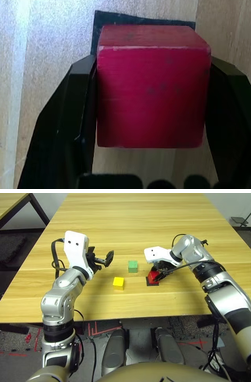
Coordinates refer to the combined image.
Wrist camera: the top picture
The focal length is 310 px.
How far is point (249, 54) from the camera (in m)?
0.135
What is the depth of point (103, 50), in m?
0.099
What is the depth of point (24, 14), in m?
0.135
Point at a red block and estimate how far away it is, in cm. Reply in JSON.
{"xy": [149, 95], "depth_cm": 10.3}
